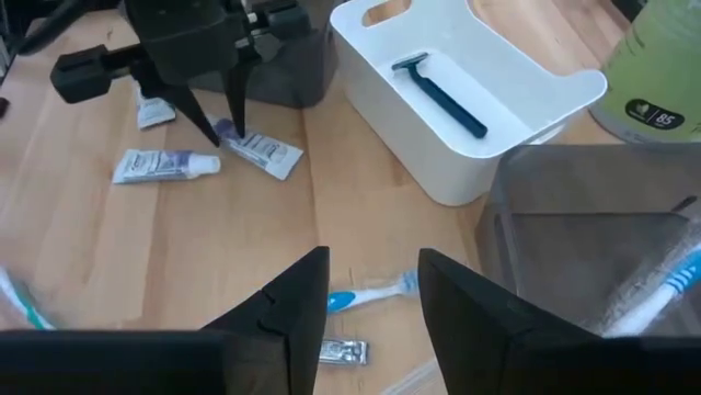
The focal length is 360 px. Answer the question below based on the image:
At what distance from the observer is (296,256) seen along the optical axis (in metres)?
0.28

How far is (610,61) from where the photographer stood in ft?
1.02

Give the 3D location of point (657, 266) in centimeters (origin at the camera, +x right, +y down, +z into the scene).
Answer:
(19.5, 4.2, 22.1)

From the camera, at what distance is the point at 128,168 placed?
0.32 m

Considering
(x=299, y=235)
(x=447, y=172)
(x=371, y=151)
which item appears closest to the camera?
(x=447, y=172)

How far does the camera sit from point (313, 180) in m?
0.32

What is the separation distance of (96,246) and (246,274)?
0.13 metres

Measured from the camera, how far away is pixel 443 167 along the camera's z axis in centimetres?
25.8

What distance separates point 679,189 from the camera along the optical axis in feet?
0.84

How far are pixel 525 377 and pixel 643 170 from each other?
0.27m

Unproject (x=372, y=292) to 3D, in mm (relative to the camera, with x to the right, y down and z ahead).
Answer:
(18, 68, 260)

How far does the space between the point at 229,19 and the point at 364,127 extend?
0.539 ft

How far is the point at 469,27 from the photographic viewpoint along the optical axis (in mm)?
354

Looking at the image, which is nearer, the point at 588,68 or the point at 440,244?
the point at 440,244

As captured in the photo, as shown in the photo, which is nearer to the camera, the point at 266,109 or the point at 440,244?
the point at 440,244

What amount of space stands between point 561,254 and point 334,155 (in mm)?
204

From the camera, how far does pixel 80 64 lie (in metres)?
0.24
